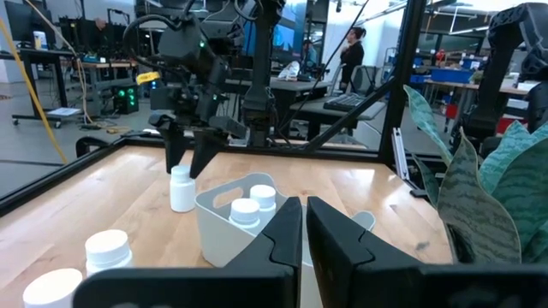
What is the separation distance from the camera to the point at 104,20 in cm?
347.9

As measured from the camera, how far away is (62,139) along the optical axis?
2.789 m

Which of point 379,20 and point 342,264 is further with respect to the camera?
point 379,20

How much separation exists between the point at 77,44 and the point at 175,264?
4.071 m

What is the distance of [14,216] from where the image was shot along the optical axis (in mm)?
410

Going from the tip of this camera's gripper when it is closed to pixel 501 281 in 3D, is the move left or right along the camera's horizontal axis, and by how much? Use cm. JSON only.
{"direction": "right", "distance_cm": 1.9}

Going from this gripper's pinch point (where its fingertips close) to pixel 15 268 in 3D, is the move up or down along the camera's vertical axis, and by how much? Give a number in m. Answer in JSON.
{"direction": "down", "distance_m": 0.109}

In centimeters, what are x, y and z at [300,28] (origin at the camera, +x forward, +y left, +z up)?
(166.2, -14.8, 77.3)

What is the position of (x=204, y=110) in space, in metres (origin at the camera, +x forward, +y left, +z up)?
(0.417, 0.108, 0.069)

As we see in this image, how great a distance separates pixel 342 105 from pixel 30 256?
3.644 feet

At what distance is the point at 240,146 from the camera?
793 mm

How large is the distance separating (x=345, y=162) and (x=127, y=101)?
3800mm

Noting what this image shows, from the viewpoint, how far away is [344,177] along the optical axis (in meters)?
0.683

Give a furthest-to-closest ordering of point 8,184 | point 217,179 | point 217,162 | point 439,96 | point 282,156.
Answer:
point 439,96 → point 8,184 → point 282,156 → point 217,162 → point 217,179

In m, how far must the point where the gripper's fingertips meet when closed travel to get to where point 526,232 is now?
0.181

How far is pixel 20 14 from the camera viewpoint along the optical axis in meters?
3.132

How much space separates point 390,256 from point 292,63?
1.531m

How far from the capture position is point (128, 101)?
376.7 cm

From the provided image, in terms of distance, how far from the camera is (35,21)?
10.557 feet

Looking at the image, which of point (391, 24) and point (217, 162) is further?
point (391, 24)

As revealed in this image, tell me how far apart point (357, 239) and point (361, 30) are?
4.027 meters

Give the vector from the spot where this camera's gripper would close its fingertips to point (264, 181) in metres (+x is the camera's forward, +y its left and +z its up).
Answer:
(0.318, 0.029, -0.019)

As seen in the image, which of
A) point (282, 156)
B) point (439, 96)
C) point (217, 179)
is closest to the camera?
point (217, 179)

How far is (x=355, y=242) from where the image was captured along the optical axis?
0.222 feet

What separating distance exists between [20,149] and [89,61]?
144.5 centimetres

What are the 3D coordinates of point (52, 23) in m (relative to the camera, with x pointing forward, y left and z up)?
(3.247, 2.648, 1.581)

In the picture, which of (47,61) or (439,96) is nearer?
(47,61)
